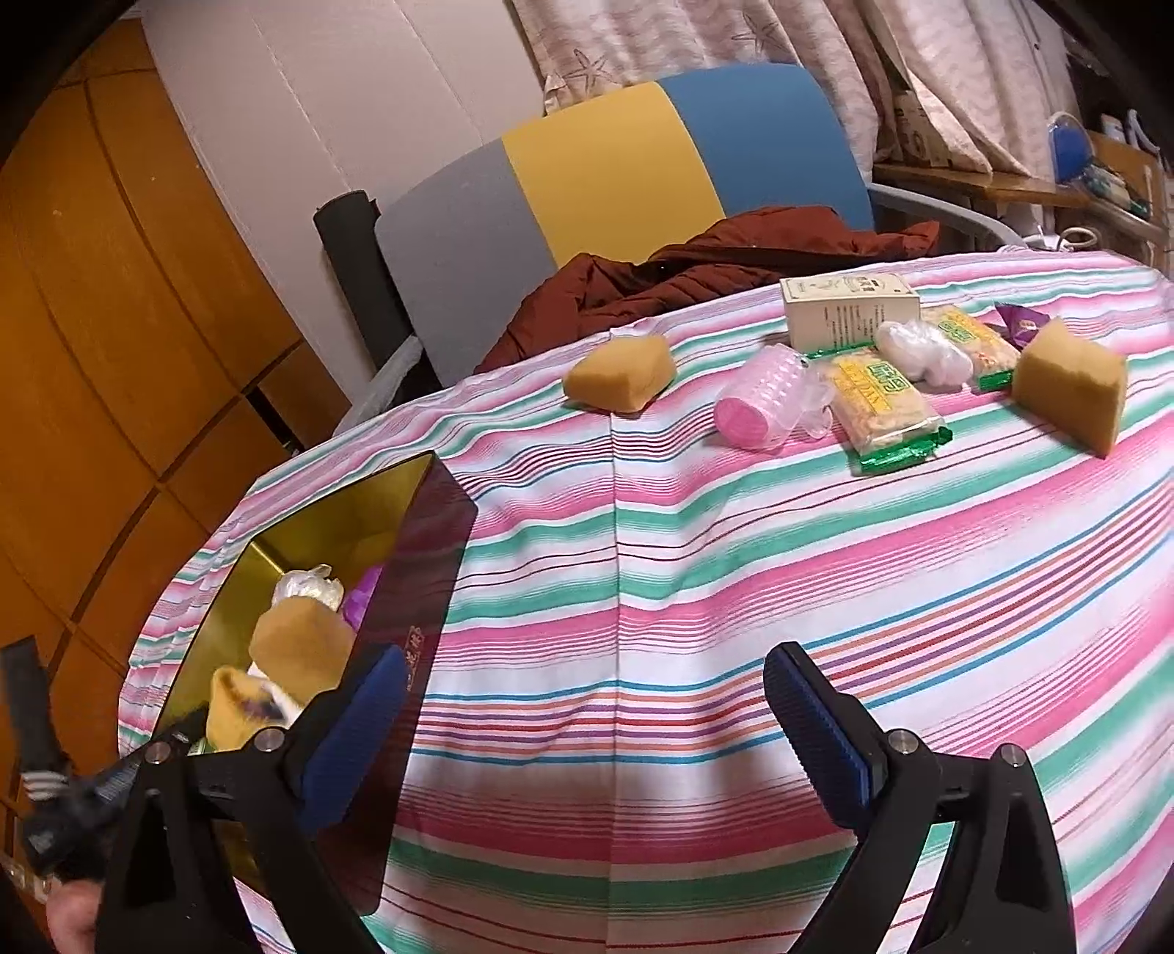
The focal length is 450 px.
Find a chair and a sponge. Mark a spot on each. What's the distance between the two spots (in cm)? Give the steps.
Chair: pixel (609, 169), depth: about 73.1 cm
Sponge: pixel (621, 370), depth: about 29.3 cm
Gap across the image: about 61.4 cm
Depth gap = 73.1 - 29.3 = 43.8 cm
Total distance = sqrt(gap across the image^2 + depth gap^2) = sqrt(61.4^2 + 43.8^2) = 75.4 cm
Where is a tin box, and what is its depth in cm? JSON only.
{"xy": [434, 558], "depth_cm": 24.7}
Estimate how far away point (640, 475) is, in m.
0.264
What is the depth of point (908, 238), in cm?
41.8
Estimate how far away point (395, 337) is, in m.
1.052
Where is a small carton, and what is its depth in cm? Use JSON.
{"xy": [848, 307], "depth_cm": 23.1}
